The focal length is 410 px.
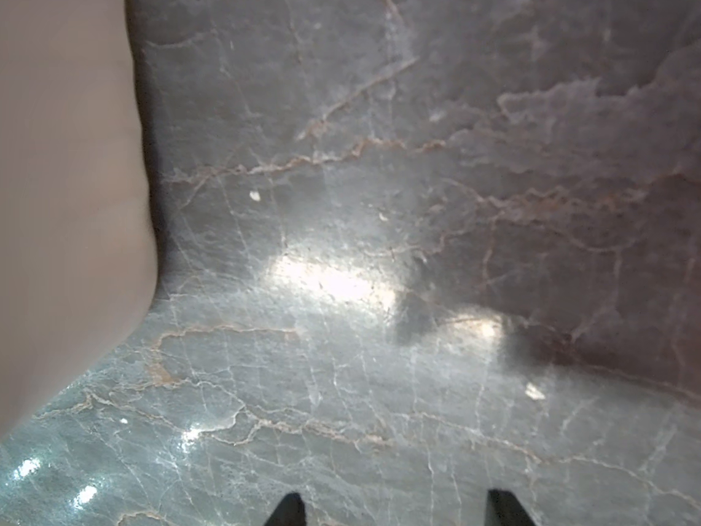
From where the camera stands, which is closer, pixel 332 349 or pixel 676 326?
pixel 676 326

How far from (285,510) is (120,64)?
108 millimetres

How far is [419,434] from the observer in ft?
0.43

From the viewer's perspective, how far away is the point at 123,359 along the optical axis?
17.4cm

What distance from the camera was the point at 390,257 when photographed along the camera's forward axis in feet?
0.38

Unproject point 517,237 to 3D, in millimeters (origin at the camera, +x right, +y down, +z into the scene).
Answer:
(42, -6, 99)

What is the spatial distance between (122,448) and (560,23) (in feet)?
0.74

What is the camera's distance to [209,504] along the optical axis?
190 millimetres

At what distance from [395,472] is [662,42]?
0.14 m

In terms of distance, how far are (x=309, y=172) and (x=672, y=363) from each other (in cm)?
10.4

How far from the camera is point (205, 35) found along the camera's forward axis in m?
0.11

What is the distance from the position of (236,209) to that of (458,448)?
0.10 meters

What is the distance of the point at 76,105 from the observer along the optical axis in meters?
0.10

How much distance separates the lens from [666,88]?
0.08 metres

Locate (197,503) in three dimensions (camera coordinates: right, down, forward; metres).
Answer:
(-0.069, 0.103, 0.193)

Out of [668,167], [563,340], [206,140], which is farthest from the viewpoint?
[206,140]

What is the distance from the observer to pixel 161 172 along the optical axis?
0.13m

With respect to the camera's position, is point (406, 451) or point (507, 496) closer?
point (507, 496)

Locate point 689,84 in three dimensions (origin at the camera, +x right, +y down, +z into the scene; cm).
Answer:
(6.7, -3.3, 7.7)

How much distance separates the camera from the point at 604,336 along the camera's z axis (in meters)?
0.10

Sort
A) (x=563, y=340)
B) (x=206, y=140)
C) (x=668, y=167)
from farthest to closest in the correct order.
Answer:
1. (x=206, y=140)
2. (x=563, y=340)
3. (x=668, y=167)

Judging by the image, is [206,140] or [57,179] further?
[206,140]

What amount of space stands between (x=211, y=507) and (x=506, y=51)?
0.20 m
